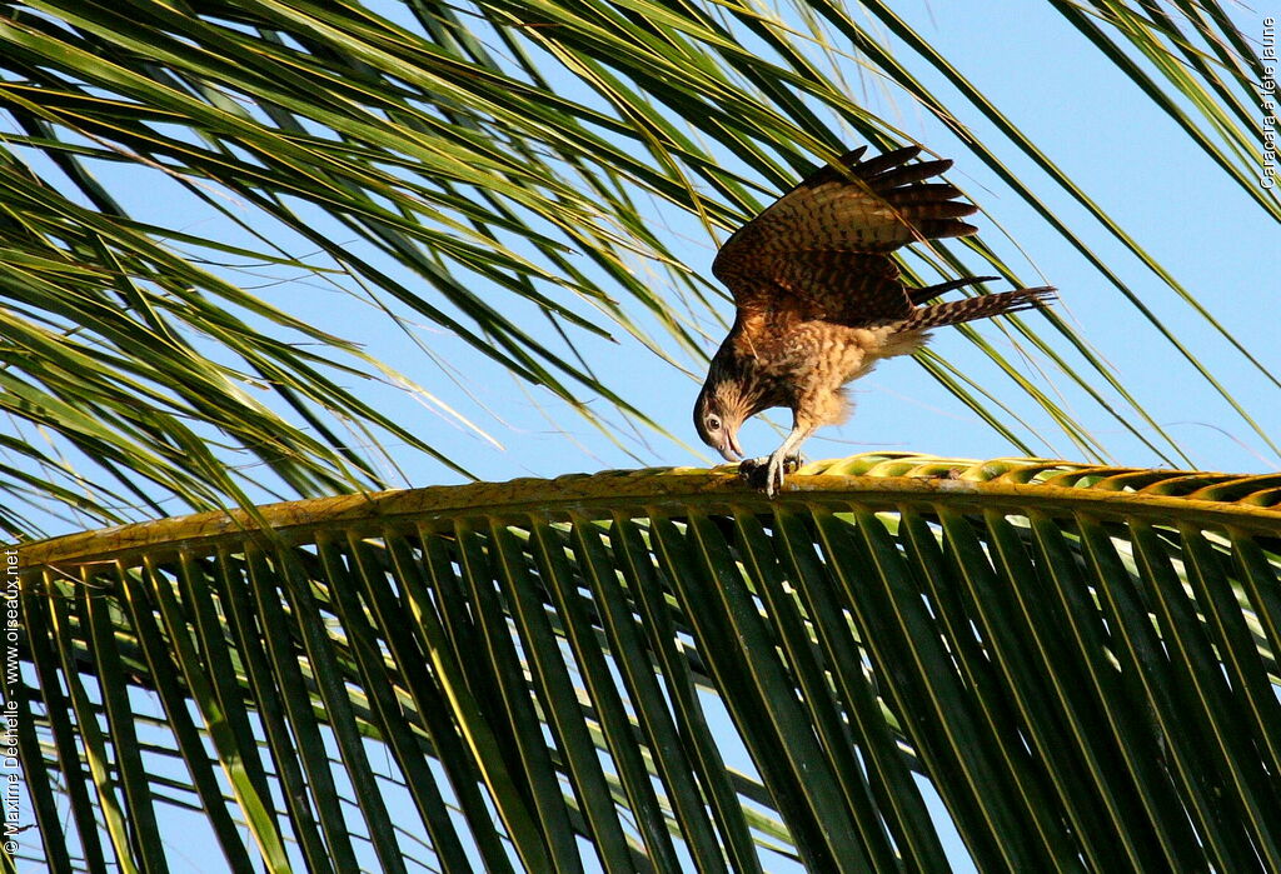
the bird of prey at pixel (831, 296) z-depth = 210.4 cm.
